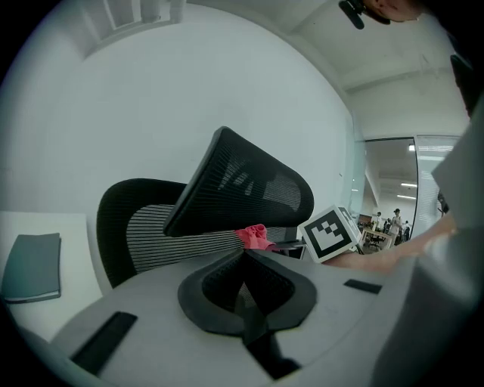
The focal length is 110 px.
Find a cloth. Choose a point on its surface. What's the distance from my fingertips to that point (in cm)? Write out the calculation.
Where the fingertips would meet: pixel (251, 245), depth: about 11.0 cm
Cloth: pixel (255, 236), depth: about 23.9 cm
Forward = object depth - fingertip depth = 23.9 - 11.0 = 12.9 cm
Right of the fingertips: about 2.0 cm
Down from the fingertips: about 4.3 cm
Distance = sqrt(forward^2 + right^2 + down^2) = sqrt(12.9^2 + 2.0^2 + 4.3^2) = 13.7 cm
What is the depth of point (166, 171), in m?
0.404
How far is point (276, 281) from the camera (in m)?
0.065
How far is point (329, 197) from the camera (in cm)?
92.0
